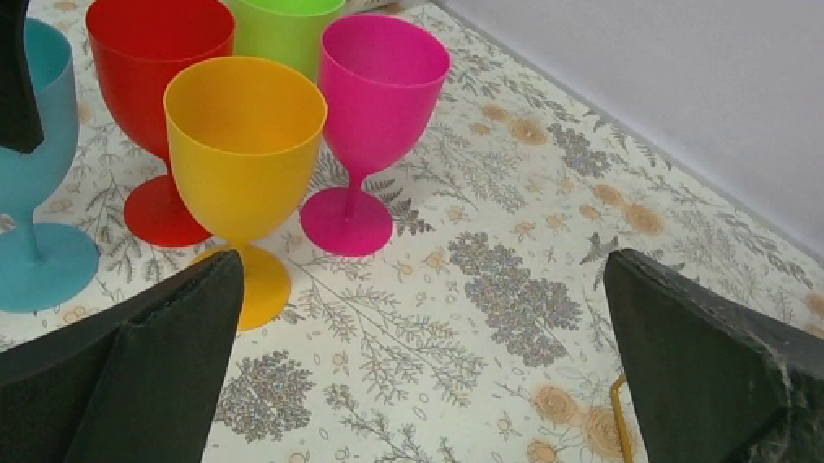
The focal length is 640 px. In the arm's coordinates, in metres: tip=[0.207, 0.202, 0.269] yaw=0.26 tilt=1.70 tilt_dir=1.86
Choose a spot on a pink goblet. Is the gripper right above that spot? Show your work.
Pink goblet: at (392, 49)
Where the gripper would land: below the image
Error right in the image ≈ -0.001 m
Error up in the image ≈ 0.295 m
Image right, in the arm's axes = (cos(yaw), sin(yaw)) = (cos(0.26), sin(0.26)) = (0.966, 0.257)
Image up, in the arm's axes = (-sin(yaw), cos(yaw)) = (-0.257, 0.966)
Move = error right * image right + error up * image up = -0.001 * (0.966, 0.257) + 0.295 * (-0.257, 0.966) = (-0.077, 0.285) m
Goal = tip + move = (0.207, 0.202) + (-0.077, 0.285) = (0.130, 0.487) m
Length of the move = sqrt((-0.077)^2 + 0.285^2) = 0.295 m
Lined up (within 0.02 m)? 0.295 >= 0.02, so no
